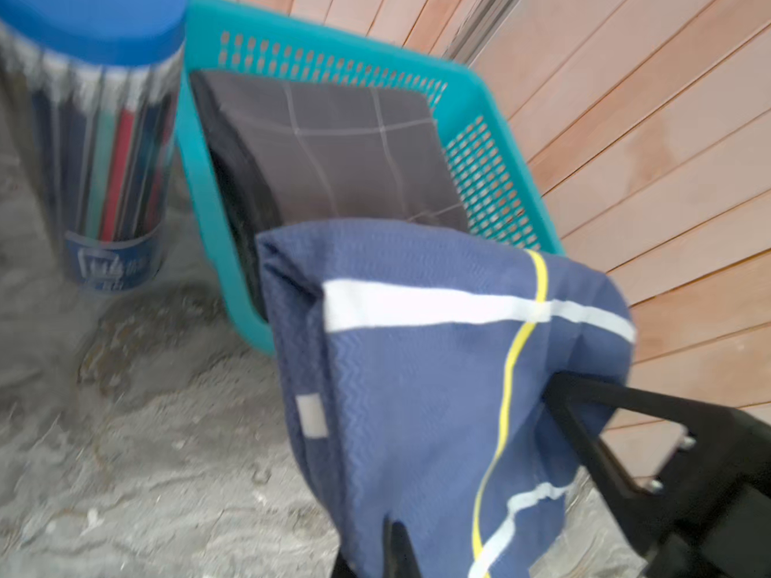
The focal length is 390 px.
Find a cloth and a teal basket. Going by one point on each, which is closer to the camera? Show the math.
Cloth: at (427, 327), depth ~ 10.2 cm
Teal basket: at (239, 37), depth ~ 30.8 cm
Comparison: 10.2 < 30.8
Closer: cloth
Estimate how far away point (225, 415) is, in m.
0.293
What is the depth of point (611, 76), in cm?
47.6
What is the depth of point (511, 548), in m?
0.177
